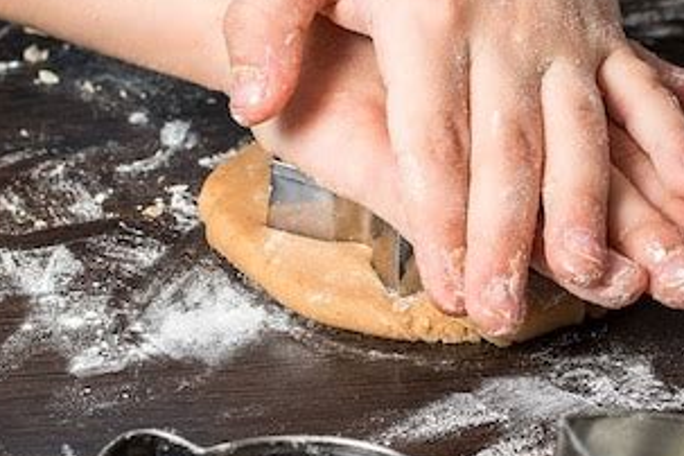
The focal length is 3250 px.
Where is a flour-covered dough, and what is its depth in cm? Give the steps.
Position in the image: (339, 267)
Edges: (199, 204), (579, 321)
Size in pixels = sqrt((579 - 199)^2 + (321 - 204)^2) = 398 px
Real size ≈ 10.0 cm
Distance from the camera = focal length * real size / size in pixels = 3250 * 10.0 / 398 = 81.7 cm
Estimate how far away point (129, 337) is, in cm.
79.4
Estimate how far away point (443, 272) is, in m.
0.78
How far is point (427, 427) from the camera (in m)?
0.76
